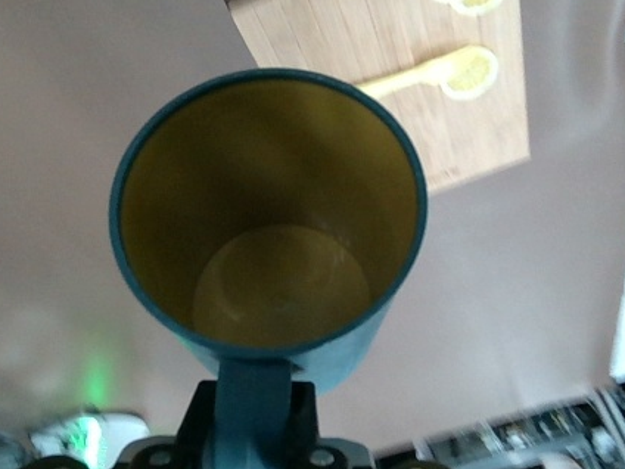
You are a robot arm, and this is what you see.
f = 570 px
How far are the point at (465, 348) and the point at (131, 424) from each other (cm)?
around 67.1 centimeters
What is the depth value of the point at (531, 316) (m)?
around 1.083 meters
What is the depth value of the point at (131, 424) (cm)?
around 111.1 centimeters
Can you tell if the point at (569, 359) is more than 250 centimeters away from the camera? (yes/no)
no
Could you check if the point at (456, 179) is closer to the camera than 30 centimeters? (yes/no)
no
